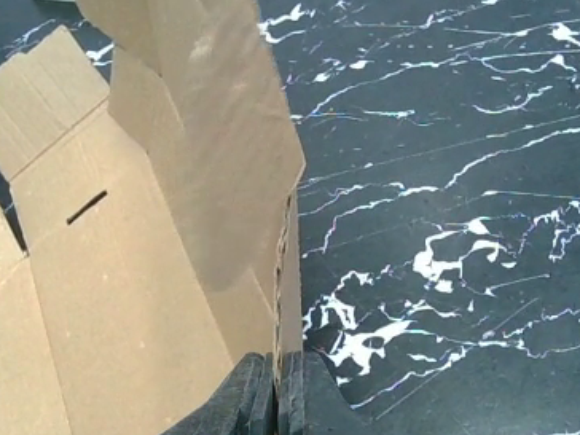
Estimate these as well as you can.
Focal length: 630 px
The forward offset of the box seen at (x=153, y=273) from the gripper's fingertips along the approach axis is 5 inches.
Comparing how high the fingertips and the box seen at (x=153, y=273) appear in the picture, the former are lower.
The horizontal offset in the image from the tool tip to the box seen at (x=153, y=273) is 3 inches to the left.
